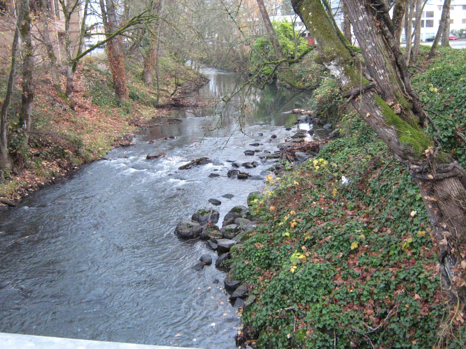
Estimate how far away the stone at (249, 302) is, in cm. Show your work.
Opposite edges: (256, 296), (242, 309)
Physical size ≈ 36.7 cm
Size in pixels = √((256 − 242)² + (309 − 296)²) = 19 px
Focal length ≈ 360 px
Distance = focal length × physical size ÷ size in pixels = 360 × 36.7 ÷ 19 = 695.4 cm
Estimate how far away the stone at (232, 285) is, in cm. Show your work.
Opposite edges: (223, 282), (240, 282)
Physical size ≈ 36.9 cm
Size in pixels = 240 − 223 = 17 px
Distance = focal length × physical size ÷ size in pixels = 360 × 36.9 ÷ 17 = 781.4 cm
